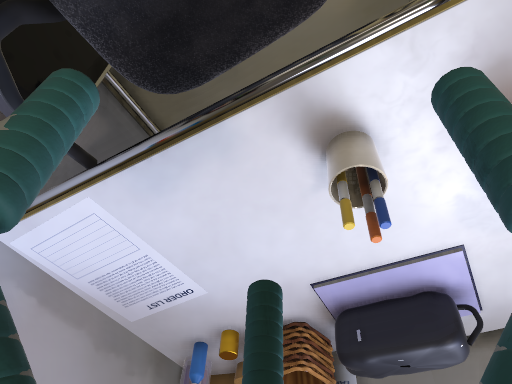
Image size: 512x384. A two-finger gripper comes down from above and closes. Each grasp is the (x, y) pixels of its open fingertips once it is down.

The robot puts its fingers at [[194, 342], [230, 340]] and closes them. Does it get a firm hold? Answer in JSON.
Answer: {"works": false, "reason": "finger_hits_object"}

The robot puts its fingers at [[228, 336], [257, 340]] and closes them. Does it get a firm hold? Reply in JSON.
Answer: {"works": false, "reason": "finger_hits_object"}

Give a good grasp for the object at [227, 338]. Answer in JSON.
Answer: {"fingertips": [[215, 340], [244, 343]]}

